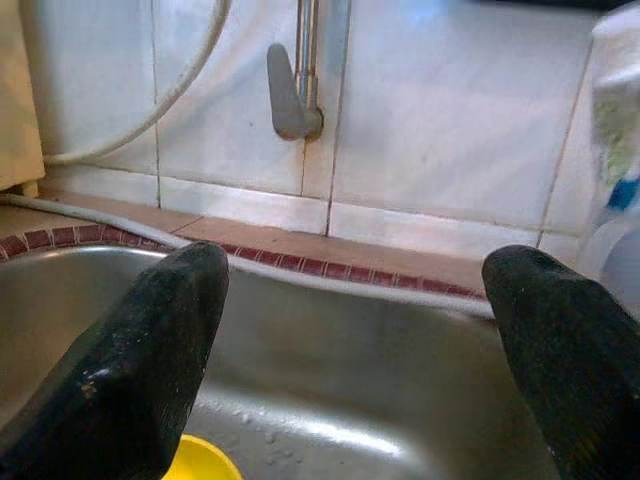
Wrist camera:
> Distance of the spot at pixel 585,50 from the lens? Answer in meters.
0.307
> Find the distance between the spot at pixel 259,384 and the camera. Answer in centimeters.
34.9
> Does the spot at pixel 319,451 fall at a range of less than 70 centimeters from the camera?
Yep.
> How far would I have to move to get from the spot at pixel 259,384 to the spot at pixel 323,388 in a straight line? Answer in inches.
2.3
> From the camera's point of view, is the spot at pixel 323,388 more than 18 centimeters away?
Yep.
